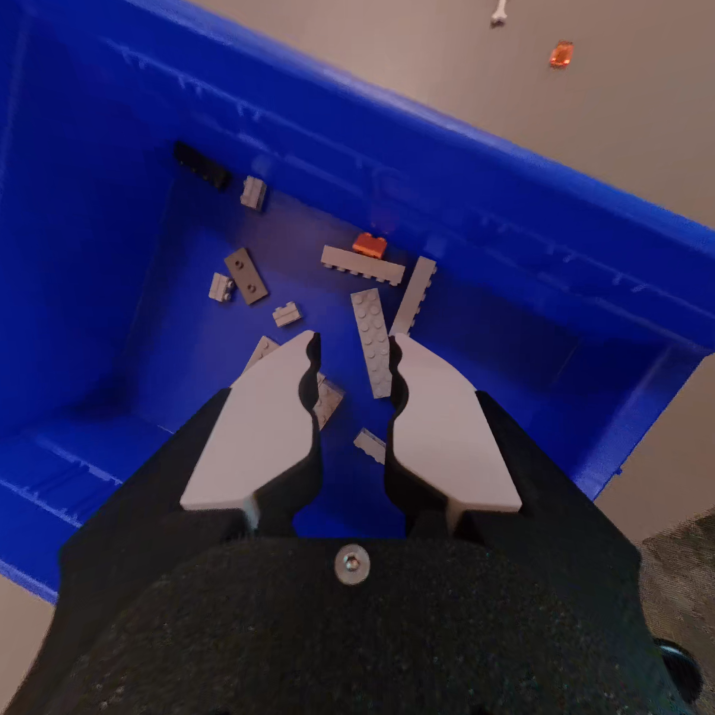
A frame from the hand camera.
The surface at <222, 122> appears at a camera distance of 12.5 centimeters.
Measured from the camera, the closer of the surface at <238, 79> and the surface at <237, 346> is the surface at <238, 79>.
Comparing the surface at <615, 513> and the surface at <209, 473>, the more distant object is the surface at <615, 513>.
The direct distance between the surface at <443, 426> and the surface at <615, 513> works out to 18.6 centimeters.
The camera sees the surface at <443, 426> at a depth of 8.0 centimeters.
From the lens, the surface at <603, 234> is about 8.3 centimeters away.
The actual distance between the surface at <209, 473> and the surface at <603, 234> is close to 11.8 centimeters.
